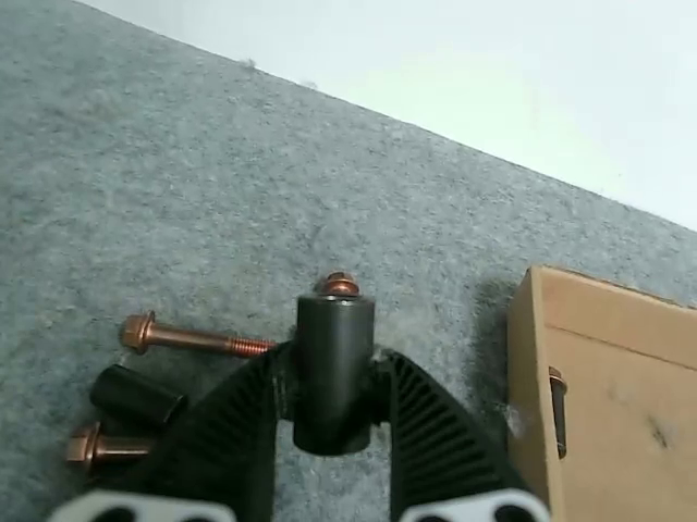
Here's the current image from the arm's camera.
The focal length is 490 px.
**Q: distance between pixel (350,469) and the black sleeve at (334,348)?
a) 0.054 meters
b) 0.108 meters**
b

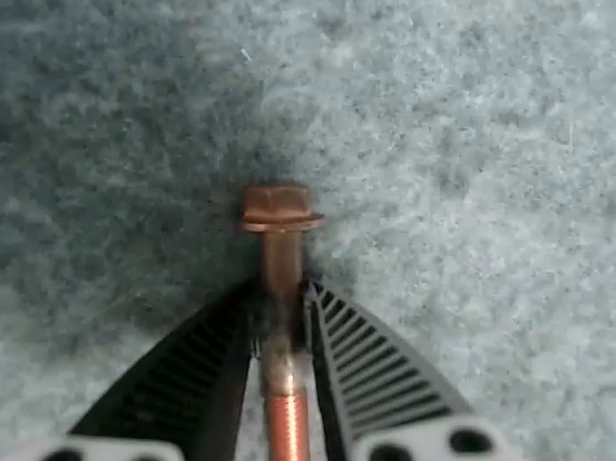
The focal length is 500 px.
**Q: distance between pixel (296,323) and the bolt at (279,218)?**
0.025 meters

